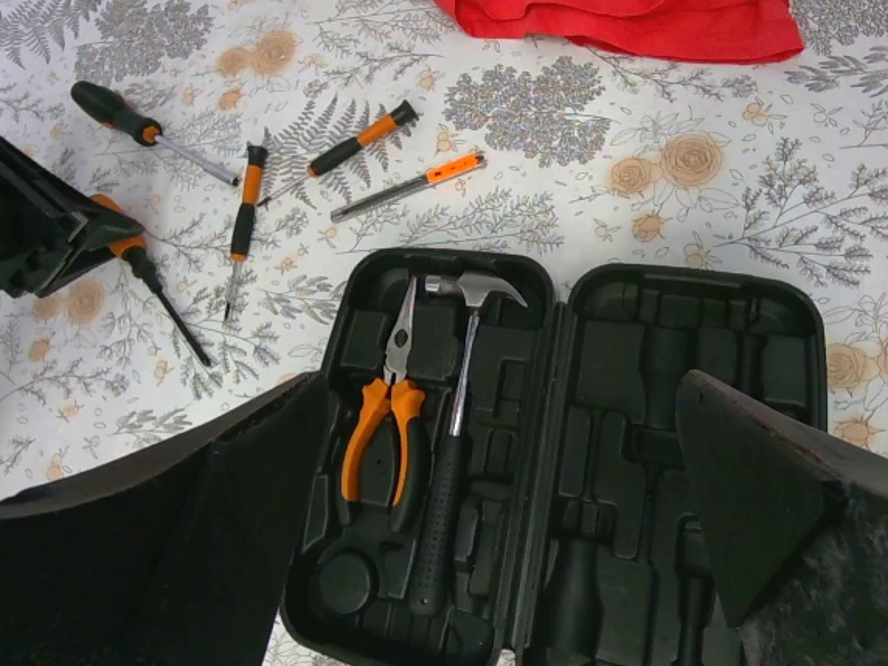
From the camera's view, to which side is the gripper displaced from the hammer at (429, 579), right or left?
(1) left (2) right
(2)
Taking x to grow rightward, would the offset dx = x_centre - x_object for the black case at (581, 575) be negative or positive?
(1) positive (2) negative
(2)
